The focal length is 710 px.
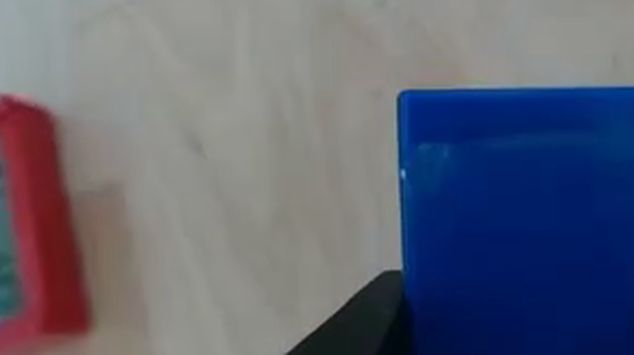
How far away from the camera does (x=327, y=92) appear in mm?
168

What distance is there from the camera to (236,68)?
18.0 centimetres

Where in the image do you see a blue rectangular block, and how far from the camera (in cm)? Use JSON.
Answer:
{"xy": [530, 299], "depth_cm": 8.5}

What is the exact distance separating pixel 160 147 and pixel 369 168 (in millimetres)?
55

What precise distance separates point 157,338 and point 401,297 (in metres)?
0.095

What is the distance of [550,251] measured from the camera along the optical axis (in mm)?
84

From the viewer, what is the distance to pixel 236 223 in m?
0.171

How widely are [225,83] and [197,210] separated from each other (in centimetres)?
3.1

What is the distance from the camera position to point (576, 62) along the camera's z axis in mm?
145

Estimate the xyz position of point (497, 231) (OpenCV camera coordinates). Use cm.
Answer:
(2.2, 0.7, 8.5)

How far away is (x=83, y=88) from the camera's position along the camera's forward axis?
0.197 m

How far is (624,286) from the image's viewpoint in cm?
8.3

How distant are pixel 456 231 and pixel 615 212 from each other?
0.020 meters

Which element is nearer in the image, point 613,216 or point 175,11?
point 613,216

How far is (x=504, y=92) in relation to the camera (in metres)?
0.085

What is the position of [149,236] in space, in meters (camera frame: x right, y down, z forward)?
(-0.039, 0.014, 0.181)

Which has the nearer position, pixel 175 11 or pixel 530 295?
pixel 530 295

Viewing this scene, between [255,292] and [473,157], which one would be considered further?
[255,292]
